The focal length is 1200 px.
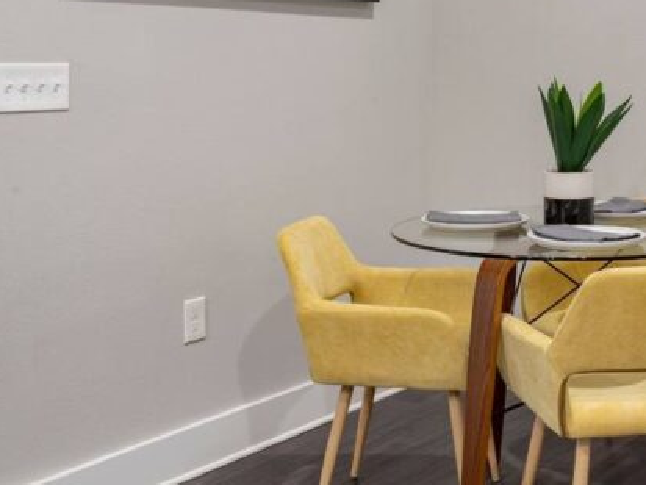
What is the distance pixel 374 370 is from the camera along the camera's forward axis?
277cm

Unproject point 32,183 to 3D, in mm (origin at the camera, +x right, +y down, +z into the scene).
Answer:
(-663, -136, 2887)

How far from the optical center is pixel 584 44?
12.6 ft

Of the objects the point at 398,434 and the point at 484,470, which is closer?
the point at 484,470

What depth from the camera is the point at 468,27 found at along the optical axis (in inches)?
161

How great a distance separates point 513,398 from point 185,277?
4.22 feet

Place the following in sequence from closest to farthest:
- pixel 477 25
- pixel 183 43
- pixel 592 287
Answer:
pixel 592 287 < pixel 183 43 < pixel 477 25

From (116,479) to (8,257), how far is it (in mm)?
652

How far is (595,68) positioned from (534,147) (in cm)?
34

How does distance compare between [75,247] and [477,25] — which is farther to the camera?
[477,25]

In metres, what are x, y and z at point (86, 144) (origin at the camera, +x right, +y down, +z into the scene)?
(-0.56, -0.24, 3.01)

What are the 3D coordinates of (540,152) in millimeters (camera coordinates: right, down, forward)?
(725, -302, 3951)

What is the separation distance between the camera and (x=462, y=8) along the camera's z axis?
410cm

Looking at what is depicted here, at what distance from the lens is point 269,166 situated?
3539 mm

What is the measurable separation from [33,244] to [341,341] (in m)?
0.76

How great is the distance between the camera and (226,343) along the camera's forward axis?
11.3 ft

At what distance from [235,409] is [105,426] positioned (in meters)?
0.47

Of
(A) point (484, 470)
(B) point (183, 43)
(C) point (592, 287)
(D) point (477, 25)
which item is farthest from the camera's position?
(D) point (477, 25)

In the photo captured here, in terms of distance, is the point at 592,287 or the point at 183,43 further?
the point at 183,43

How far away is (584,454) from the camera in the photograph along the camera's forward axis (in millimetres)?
2359

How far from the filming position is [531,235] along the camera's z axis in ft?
8.83

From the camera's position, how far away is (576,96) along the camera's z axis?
153 inches

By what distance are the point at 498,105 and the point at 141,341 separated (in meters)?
1.53
